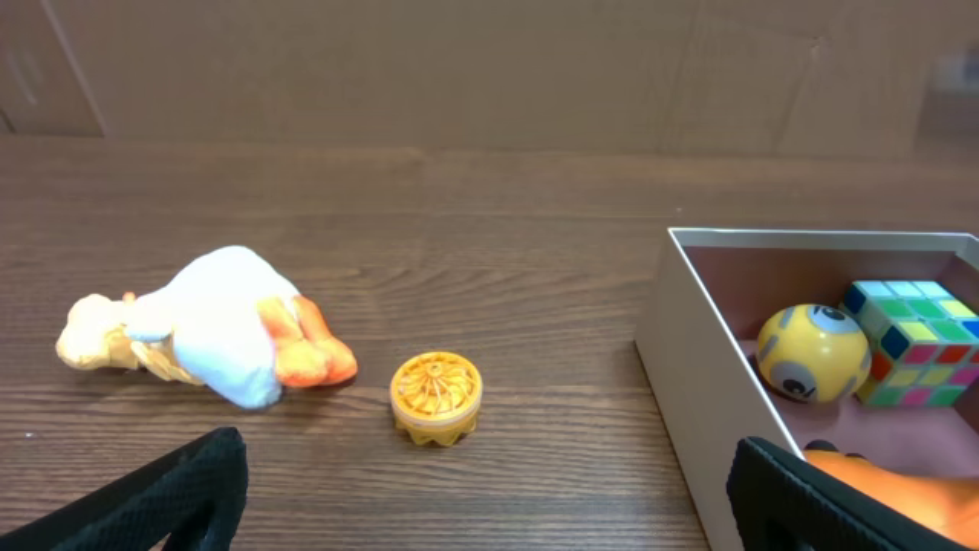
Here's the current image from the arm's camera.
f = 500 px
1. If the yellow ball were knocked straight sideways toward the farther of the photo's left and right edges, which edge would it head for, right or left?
Left
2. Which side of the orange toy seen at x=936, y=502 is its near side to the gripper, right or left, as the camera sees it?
Left
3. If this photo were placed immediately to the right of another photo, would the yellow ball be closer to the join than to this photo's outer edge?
No
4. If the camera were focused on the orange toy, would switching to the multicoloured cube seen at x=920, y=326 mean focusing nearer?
No
